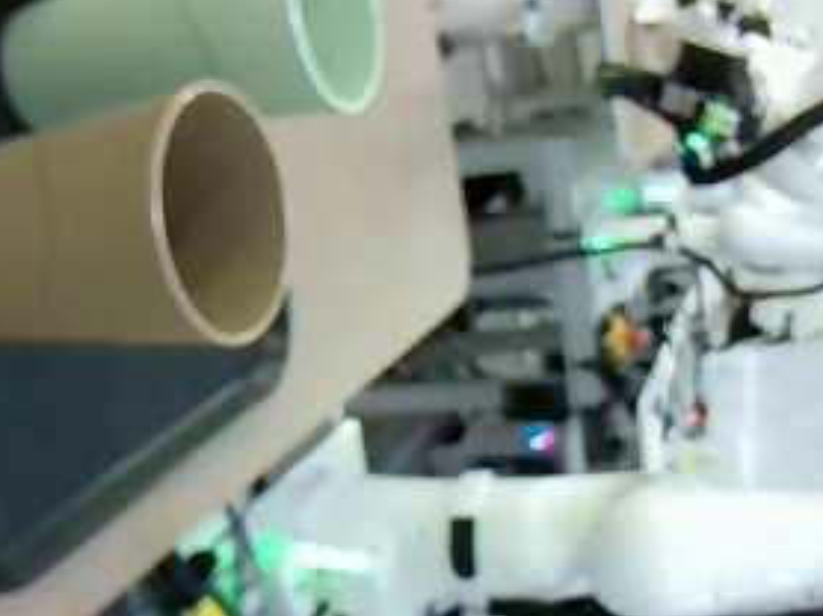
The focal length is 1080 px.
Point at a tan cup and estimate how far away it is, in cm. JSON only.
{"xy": [122, 229], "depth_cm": 31.5}
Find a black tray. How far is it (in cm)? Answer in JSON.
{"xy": [16, 445], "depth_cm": 48.0}
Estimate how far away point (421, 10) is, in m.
0.964
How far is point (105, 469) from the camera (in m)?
0.538
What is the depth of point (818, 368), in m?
2.340
